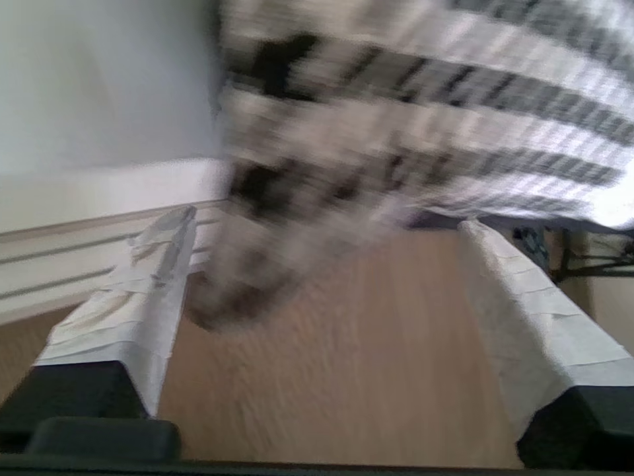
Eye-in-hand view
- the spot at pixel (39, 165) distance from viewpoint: 53.2 centimeters
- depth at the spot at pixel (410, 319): 128.6 centimeters
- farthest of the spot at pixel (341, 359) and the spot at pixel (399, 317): the spot at pixel (399, 317)
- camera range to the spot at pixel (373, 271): 118.8 centimeters
